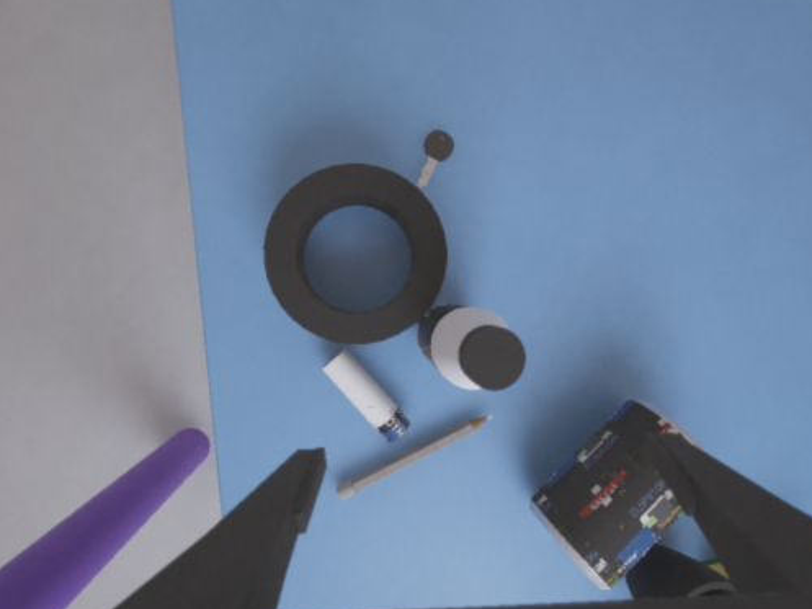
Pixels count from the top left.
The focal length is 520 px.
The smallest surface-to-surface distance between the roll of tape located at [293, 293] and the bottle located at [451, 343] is 5 millimeters.
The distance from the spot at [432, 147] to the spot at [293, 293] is 147 millimeters.
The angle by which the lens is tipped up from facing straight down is 5°.
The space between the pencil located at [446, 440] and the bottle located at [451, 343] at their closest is 42 millimeters.
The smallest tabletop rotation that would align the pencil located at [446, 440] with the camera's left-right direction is 25°.
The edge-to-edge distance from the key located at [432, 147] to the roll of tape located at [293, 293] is 11 millimeters.
